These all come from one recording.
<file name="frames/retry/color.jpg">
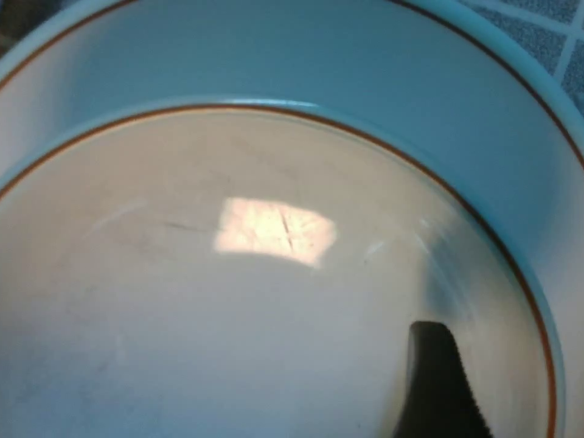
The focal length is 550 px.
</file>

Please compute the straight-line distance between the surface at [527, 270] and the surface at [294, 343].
2.5 inches
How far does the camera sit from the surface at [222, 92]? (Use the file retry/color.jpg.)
5.3 inches
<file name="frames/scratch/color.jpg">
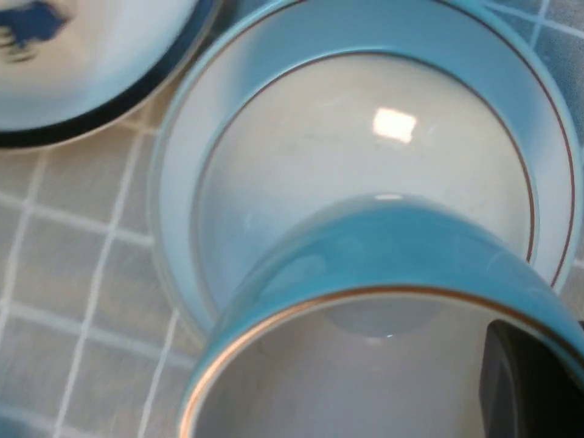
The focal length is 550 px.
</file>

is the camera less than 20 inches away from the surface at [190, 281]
yes
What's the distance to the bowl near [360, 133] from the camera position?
9.4 inches
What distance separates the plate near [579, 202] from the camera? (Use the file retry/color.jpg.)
5.1 inches
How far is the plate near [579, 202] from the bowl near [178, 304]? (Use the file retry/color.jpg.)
4.1 inches
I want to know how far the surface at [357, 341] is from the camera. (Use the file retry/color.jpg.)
5.7 inches
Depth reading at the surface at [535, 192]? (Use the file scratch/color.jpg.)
9.1 inches
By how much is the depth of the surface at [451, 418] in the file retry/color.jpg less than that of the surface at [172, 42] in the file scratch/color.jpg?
5.9 inches
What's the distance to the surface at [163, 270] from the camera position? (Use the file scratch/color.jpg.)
10.0 inches
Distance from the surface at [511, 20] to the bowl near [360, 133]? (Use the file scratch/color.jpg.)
3.3 inches
